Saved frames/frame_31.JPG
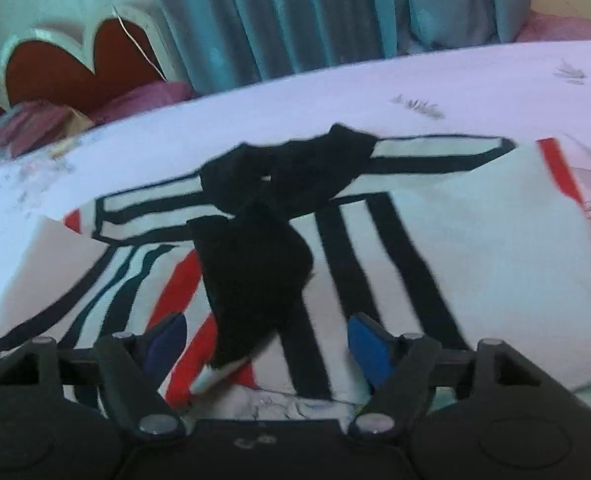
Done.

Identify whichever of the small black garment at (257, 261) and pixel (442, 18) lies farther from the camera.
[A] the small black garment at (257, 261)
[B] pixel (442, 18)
[B]
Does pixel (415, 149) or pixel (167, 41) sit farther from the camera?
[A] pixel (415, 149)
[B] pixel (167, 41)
[B]
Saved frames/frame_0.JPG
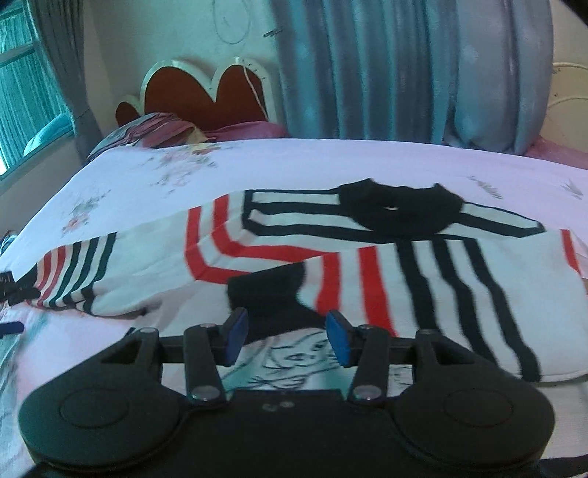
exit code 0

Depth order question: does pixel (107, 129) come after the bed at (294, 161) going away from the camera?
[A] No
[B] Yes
[B]
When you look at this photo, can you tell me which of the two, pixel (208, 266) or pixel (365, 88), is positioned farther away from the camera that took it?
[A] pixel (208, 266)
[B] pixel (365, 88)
[B]
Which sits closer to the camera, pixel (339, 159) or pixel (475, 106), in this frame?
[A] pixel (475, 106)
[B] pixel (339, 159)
[B]
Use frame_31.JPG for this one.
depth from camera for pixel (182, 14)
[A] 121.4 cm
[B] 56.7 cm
[A]
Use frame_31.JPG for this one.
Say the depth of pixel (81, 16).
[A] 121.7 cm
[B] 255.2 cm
[A]
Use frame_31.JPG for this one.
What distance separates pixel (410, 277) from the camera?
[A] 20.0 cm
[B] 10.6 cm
[A]
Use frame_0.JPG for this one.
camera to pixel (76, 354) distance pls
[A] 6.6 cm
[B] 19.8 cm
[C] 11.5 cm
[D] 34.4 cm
[B]
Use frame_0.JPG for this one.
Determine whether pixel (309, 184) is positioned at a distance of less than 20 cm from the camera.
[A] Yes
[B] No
[B]
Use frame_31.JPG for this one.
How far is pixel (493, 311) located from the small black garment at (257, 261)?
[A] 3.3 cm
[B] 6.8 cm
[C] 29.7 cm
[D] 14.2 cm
[D]
